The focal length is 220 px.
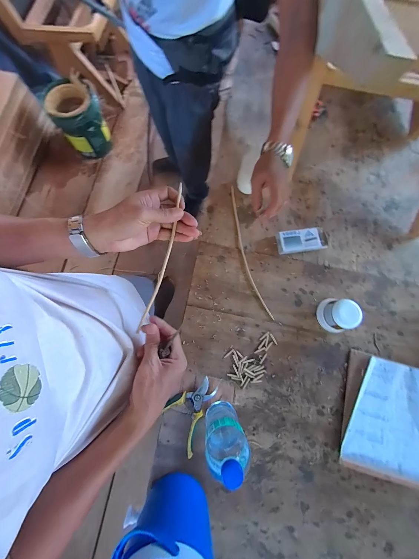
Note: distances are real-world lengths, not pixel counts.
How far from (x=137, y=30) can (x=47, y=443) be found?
2.907ft

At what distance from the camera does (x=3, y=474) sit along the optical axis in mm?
170

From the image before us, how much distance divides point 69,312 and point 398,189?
0.99m

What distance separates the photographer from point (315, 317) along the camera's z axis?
655 mm

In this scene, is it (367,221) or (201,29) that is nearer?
(201,29)

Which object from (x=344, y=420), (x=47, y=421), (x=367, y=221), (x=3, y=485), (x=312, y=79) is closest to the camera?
(x=3, y=485)

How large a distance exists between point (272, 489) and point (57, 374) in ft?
2.00

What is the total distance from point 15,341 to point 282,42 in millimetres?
711

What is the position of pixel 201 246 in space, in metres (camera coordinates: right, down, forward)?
(-0.024, -0.100, 0.684)

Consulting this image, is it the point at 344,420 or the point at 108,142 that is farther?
the point at 108,142

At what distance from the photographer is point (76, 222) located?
30.0 centimetres

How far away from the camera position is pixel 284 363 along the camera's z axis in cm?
61.7

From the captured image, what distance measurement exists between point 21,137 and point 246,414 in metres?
1.86

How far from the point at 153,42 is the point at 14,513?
3.021ft

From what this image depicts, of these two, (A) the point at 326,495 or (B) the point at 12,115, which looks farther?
(B) the point at 12,115

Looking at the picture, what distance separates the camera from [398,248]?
0.71 metres

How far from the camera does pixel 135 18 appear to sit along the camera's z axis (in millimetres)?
549

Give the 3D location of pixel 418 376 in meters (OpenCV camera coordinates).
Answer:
(0.563, 0.261, 0.603)

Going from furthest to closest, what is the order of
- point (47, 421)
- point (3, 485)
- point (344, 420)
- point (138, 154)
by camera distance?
1. point (138, 154)
2. point (344, 420)
3. point (47, 421)
4. point (3, 485)

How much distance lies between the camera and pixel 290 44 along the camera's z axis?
472 millimetres

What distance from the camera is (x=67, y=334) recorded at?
0.919 feet

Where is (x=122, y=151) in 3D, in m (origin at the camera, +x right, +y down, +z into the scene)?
(-0.639, -0.940, 1.650)

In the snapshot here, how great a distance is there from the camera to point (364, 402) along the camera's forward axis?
58.9 cm
